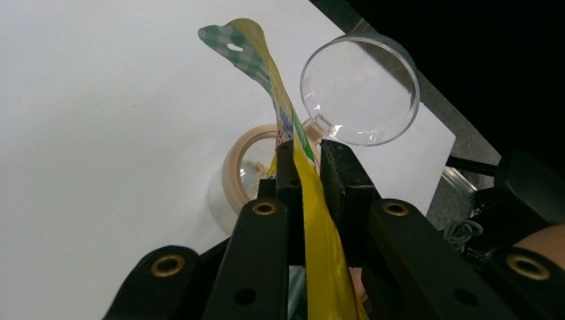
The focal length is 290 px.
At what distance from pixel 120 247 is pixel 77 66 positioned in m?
0.172

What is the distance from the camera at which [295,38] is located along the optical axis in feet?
1.248

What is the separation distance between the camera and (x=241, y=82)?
1.083 feet

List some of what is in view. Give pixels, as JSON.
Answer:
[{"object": "clear plastic scoop", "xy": [360, 91]}]

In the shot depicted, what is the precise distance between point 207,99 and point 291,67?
0.390 feet

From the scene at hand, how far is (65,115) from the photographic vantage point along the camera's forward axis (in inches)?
9.92

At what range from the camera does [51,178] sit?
0.769 feet

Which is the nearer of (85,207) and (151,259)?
(151,259)

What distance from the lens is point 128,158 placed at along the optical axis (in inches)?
10.29

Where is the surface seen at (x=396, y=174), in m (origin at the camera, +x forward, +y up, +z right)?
(0.375, -0.018, 0.148)

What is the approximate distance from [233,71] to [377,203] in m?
0.288

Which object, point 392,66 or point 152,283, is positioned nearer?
point 152,283

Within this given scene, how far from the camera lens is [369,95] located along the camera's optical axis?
7.65 inches

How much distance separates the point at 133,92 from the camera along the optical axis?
280 millimetres

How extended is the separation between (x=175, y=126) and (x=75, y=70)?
10.1 cm

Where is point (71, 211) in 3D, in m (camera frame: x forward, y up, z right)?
(0.233, -0.041, -0.172)

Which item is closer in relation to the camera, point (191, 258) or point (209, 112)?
point (191, 258)

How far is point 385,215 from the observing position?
73mm
